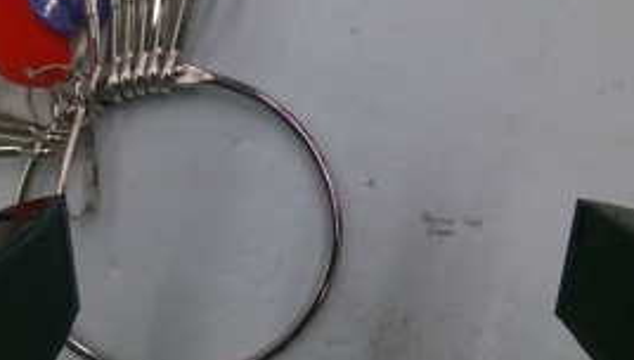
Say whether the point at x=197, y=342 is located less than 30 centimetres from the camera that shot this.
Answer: Yes
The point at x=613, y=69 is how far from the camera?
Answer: I'd estimate 14.3 centimetres.
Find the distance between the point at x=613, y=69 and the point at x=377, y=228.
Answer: Around 7.5 centimetres.
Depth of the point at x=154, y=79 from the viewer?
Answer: It's about 13.0 centimetres away.
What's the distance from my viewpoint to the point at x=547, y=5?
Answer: Depth: 14.3 centimetres.
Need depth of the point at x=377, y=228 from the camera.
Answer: The point at x=377, y=228 sits about 13.8 centimetres away.
